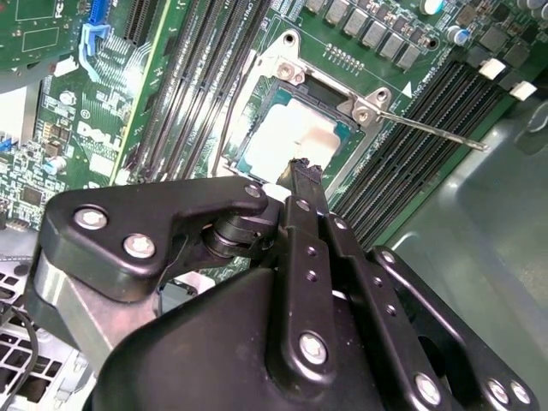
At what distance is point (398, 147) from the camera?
0.192 m

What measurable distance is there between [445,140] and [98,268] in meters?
0.184

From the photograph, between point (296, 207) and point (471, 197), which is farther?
point (471, 197)

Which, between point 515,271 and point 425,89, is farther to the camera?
point 425,89

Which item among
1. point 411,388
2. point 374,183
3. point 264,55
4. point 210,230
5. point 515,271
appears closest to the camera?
point 411,388

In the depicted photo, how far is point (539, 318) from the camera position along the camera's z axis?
4.98 inches

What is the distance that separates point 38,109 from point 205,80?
0.324 feet

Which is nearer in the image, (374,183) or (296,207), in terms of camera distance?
(296,207)

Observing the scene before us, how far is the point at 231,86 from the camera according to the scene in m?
0.177

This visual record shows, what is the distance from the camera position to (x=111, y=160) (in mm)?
204

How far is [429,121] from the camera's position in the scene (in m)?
0.178

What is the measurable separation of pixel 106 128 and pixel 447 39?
0.186m

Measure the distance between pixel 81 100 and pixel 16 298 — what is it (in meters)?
0.171

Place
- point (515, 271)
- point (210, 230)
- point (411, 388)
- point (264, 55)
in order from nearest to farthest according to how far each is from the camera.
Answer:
1. point (411, 388)
2. point (210, 230)
3. point (515, 271)
4. point (264, 55)

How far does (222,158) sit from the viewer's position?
0.197m

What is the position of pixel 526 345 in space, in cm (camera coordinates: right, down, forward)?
(9.5, 5.3, 12.6)

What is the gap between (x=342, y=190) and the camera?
208 mm

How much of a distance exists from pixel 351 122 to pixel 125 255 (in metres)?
0.145

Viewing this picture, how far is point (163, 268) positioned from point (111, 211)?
18 millimetres

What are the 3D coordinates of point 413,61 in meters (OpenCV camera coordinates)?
(0.070, -0.071, 0.168)

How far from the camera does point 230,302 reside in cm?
7.2

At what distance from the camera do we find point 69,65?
0.175 m

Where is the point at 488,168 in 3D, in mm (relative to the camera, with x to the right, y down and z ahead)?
(118, -19, 184)
